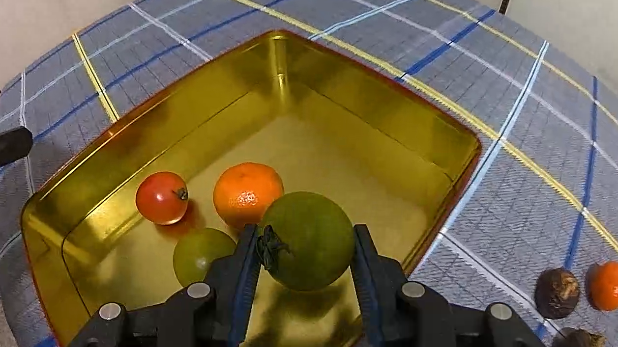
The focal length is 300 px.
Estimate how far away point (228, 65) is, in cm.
20.9
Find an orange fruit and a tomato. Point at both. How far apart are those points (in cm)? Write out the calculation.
Orange fruit: at (248, 187), depth ≈ 15.5 cm
Tomato: at (160, 198), depth ≈ 15.7 cm
Difference in the image plane ≈ 5.3 cm
Depth difference = 15.7 - 15.5 = 0.2 cm
Distance = √(difference in the image plane² + depth difference²) = √(5.3² + 0.2²) = 5.3 cm
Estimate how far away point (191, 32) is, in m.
0.319
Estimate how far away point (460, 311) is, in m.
0.068
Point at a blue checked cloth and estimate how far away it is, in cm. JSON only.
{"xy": [540, 109], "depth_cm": 24.2}
